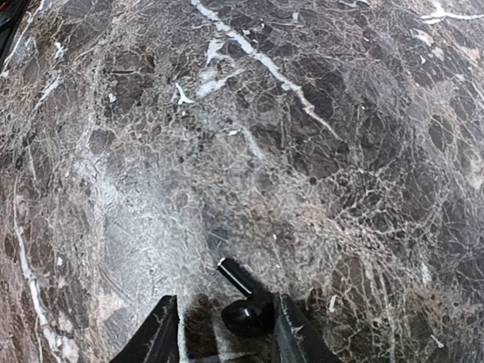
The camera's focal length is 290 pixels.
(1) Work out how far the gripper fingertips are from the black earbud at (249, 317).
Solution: Distance is 1.0 centimeters.
